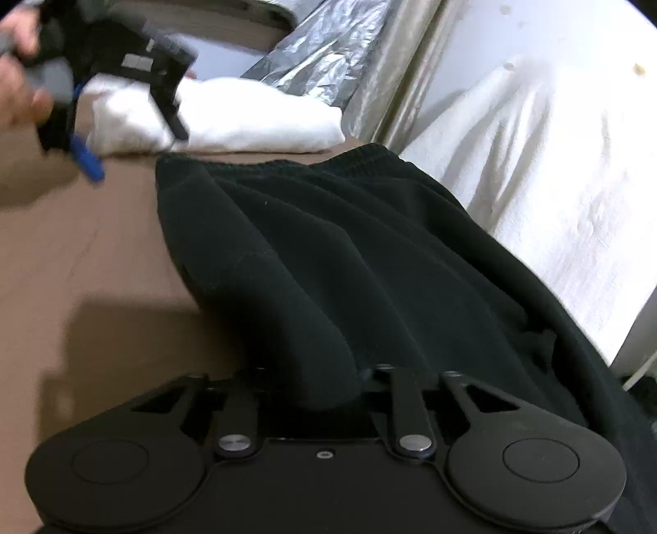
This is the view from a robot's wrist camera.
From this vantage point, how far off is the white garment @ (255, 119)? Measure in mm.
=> 347 mm
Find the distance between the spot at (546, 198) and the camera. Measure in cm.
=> 55.4 cm
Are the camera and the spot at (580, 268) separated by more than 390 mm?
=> yes
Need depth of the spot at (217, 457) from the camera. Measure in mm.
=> 53 mm
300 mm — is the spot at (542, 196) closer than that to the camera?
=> no
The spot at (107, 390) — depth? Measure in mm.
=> 108 mm
